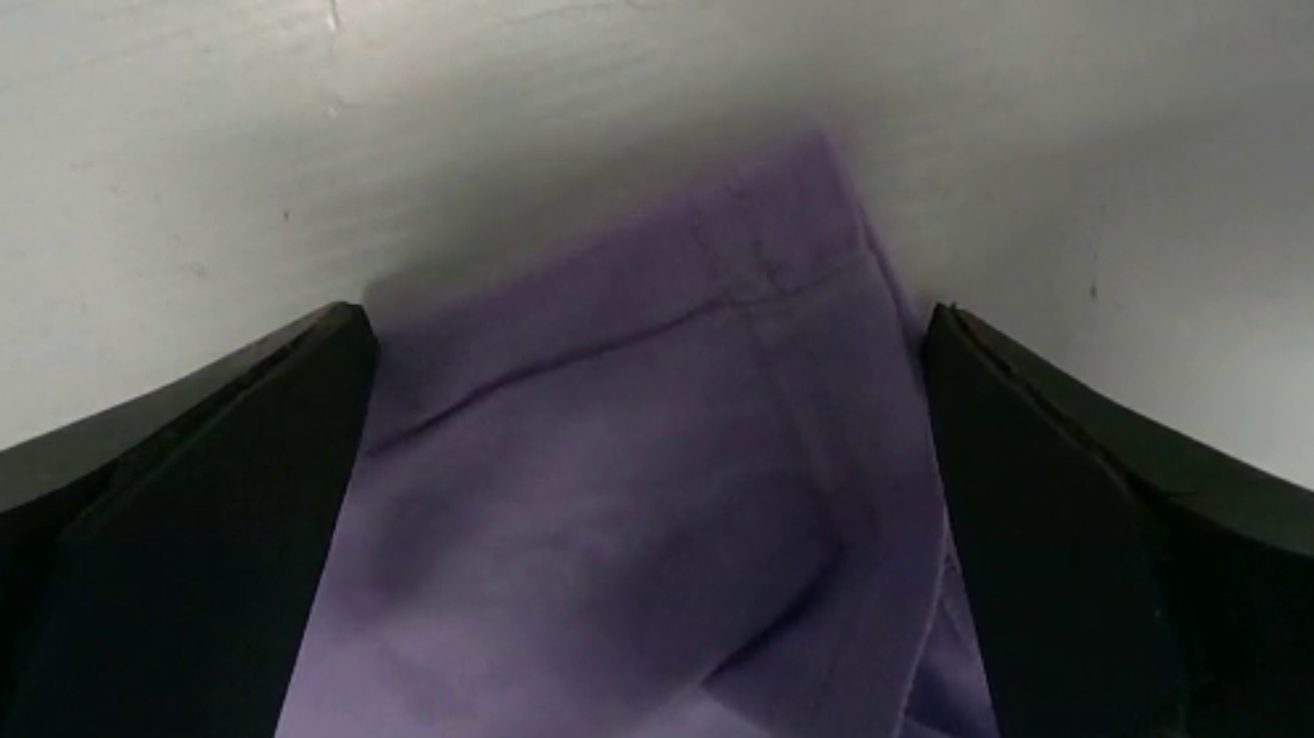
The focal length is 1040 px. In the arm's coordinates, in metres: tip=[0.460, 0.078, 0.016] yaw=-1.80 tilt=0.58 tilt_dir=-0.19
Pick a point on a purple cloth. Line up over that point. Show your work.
Purple cloth: at (641, 588)
Going straight down, the gripper lands at: (648, 328)
Error right in the picture ≈ -0.002 m
Error up in the picture ≈ -0.046 m
Picture right, in the arm's axes = (cos(yaw), sin(yaw)) = (cos(-1.80), sin(-1.80)) = (-0.227, -0.974)
Picture up, in the arm's axes = (-sin(yaw), cos(yaw)) = (0.974, -0.227)
Move = error right × picture right + error up × picture up = -0.002 × (-0.227, -0.974) + (-0.046) × (0.974, -0.227) = (-0.044, 0.012) m
Goal = tip + move = (0.460, 0.078) + (-0.044, 0.012) = (0.416, 0.090) m
Distance to move = √((-0.044)² + 0.012²) = 0.046 m
Lined up already (within 0.02 m)? 0.046 ≥ 0.02, so no
